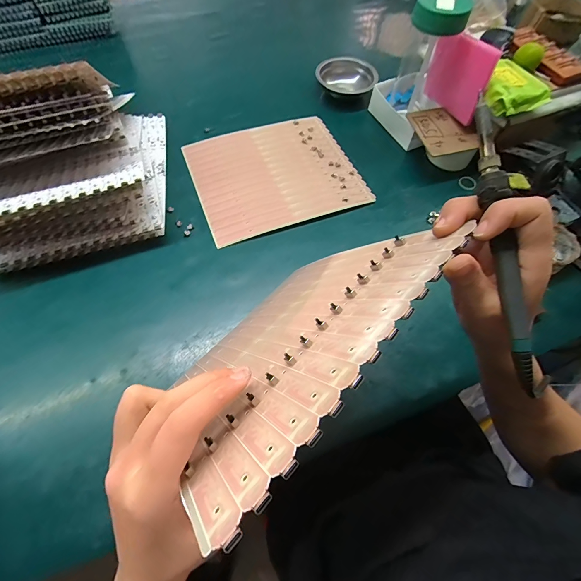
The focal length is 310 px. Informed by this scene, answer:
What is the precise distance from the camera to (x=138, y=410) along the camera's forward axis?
0.185 m

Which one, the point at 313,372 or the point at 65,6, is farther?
the point at 65,6

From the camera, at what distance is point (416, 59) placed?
23.08 inches

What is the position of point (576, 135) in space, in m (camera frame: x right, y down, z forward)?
(0.584, -0.317, 0.638)

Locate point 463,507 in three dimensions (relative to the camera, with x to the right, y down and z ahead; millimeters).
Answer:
(168, 210, 303)

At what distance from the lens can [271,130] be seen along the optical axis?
633mm

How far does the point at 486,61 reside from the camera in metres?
0.501

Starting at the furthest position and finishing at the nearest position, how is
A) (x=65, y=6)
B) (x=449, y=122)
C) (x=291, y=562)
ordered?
(x=65, y=6), (x=449, y=122), (x=291, y=562)

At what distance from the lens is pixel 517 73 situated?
0.526m

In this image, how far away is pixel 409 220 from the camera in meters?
0.534

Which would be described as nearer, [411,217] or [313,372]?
[313,372]

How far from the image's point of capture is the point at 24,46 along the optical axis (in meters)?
0.791

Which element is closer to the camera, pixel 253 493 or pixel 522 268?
pixel 253 493

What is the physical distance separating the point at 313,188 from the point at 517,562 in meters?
0.514

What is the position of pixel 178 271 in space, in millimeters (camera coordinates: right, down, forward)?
(-168, -29, 467)

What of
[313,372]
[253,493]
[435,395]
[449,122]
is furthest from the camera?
[449,122]

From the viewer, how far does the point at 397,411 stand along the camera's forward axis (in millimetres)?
393

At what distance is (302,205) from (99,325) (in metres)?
0.357

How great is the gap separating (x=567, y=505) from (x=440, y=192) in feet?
1.522

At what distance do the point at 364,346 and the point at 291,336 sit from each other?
0.272ft

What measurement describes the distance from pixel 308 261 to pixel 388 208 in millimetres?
187

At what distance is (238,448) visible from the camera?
170 mm

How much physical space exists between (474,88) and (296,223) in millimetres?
404
